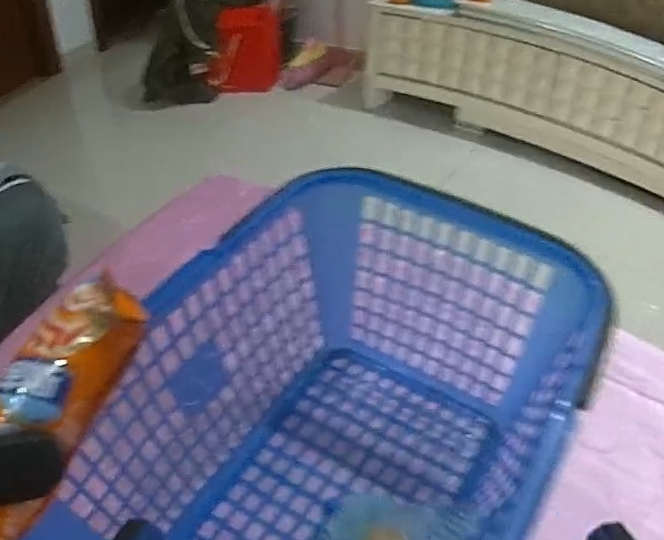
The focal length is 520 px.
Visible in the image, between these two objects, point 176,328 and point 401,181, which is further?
point 401,181

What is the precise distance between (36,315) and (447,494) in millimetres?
355

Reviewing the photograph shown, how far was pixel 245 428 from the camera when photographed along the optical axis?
294mm

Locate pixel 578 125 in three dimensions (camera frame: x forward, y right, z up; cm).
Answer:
(129.9, 66.8, 43.5)

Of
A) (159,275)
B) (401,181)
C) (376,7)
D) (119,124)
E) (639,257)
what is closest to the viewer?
(401,181)

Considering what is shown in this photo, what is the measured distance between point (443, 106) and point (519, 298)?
1.54m

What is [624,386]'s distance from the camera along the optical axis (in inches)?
12.64

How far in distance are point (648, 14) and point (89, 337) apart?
5.743 feet

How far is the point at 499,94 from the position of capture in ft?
4.54

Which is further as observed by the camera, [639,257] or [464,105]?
[464,105]

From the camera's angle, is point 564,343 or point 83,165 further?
point 83,165

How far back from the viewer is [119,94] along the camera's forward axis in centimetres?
193.7

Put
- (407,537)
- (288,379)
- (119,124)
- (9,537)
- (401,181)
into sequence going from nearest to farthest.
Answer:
(9,537) < (407,537) < (401,181) < (288,379) < (119,124)

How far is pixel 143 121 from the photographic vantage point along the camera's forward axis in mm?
1693

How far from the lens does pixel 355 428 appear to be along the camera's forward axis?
30.5 cm

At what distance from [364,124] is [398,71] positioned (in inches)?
7.93

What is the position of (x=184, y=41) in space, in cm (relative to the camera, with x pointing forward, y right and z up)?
(159.3, -50.2, 79.3)

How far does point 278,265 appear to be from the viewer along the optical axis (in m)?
0.28

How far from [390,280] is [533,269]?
89 millimetres

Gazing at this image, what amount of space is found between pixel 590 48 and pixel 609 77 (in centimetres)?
9.2

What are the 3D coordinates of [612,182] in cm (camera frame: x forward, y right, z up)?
(134.2, 79.9, 28.9)

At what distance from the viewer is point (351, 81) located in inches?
72.28

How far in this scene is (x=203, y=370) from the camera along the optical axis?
0.833 feet
